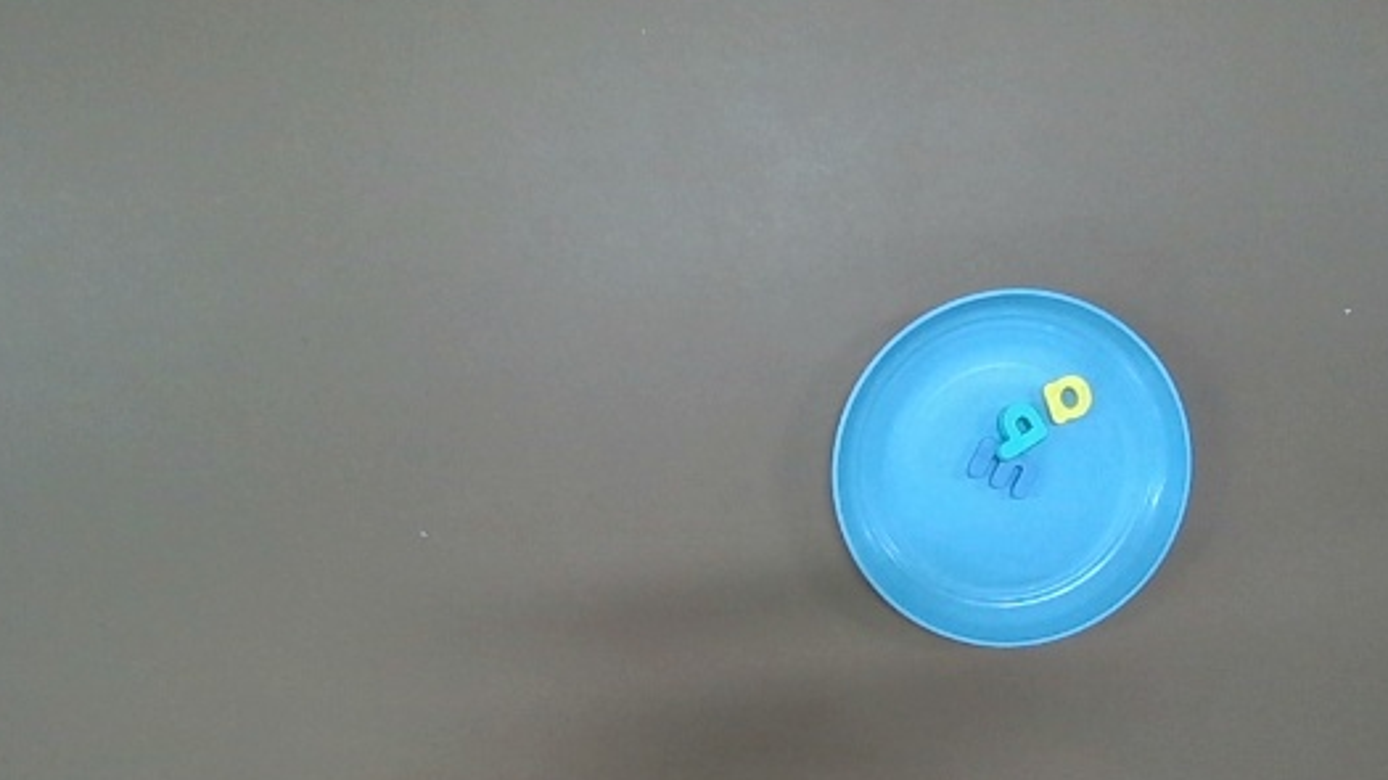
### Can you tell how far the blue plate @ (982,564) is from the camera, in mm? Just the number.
585

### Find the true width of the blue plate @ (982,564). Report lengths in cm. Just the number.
19.7

